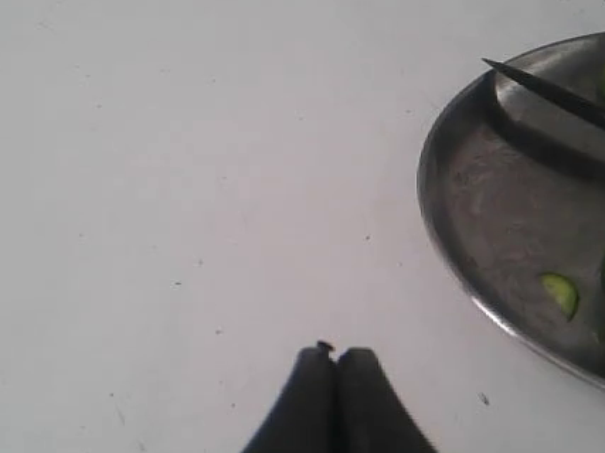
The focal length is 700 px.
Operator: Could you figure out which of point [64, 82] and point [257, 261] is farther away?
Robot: Point [64, 82].
